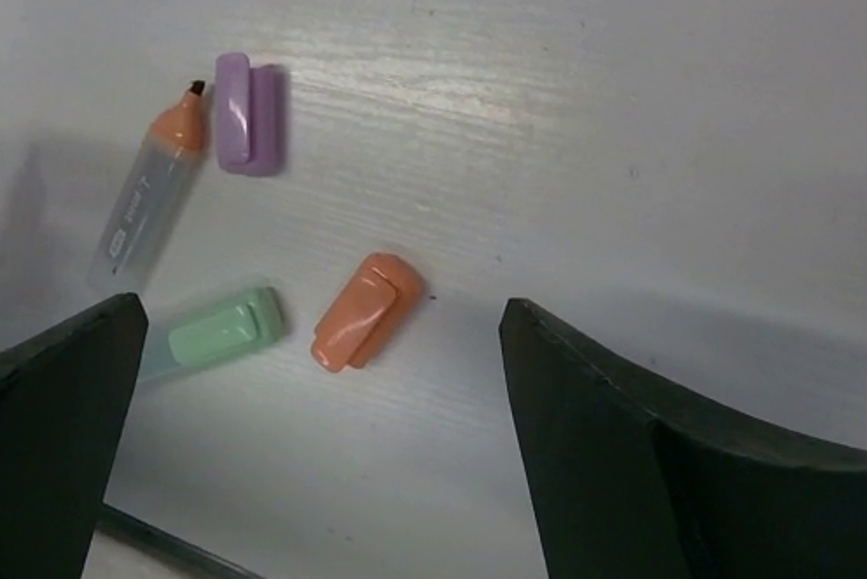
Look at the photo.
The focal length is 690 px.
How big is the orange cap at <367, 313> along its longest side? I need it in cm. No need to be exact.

5 cm

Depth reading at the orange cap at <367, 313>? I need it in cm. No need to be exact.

24 cm

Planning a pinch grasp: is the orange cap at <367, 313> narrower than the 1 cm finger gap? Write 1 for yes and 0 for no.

0

